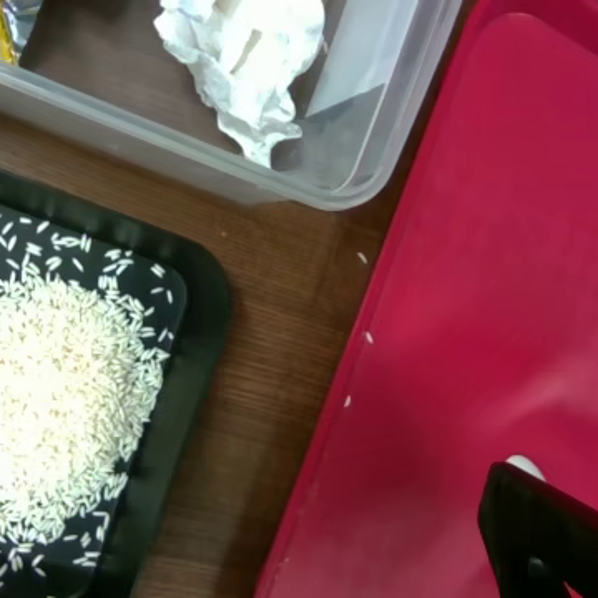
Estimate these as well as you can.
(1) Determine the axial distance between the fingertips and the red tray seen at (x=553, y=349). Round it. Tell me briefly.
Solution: Approx. 8 in.
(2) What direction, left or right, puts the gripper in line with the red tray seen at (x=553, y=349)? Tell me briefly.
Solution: Going by the photo, right.
